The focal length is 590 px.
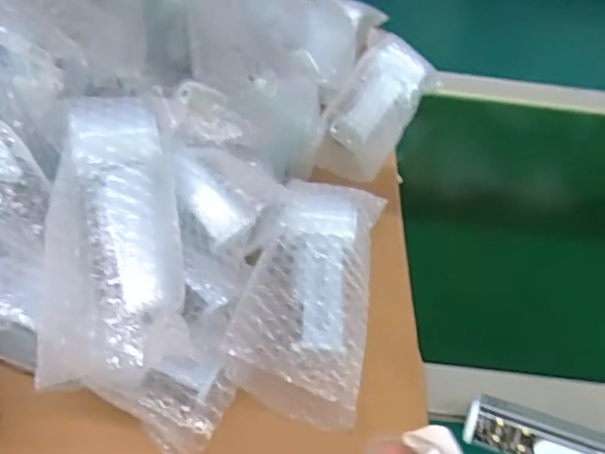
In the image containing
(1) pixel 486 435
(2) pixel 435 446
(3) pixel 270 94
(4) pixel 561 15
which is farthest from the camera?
(4) pixel 561 15

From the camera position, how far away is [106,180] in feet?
1.197

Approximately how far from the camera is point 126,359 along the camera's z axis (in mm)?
317

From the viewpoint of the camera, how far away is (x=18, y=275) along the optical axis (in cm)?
37.7

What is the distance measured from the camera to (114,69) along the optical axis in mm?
427

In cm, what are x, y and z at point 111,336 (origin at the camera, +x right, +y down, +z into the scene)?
(-10.4, 6.0, 32.2)

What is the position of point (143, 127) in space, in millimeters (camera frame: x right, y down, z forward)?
(-105, -66, 392)

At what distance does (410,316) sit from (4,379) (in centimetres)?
30.1

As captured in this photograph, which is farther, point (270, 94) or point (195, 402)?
point (270, 94)

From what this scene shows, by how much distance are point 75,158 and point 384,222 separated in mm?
293

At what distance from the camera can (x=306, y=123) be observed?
0.575 meters

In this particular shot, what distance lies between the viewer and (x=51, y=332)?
0.344 m

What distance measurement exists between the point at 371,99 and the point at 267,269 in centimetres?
27.2

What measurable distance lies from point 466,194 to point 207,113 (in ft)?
3.391

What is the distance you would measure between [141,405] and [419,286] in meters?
1.195

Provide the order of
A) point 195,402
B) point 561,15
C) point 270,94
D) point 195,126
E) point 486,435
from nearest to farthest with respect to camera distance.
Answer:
point 195,402 → point 486,435 → point 195,126 → point 270,94 → point 561,15

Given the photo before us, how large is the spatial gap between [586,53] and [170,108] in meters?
1.166

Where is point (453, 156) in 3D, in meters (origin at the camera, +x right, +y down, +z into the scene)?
(0.341, -0.160, 1.353)

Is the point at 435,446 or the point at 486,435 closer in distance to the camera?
the point at 435,446

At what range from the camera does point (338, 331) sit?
40.6 cm

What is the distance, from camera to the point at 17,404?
38.2 cm

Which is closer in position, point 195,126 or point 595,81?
point 195,126

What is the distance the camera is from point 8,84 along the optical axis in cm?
38.4
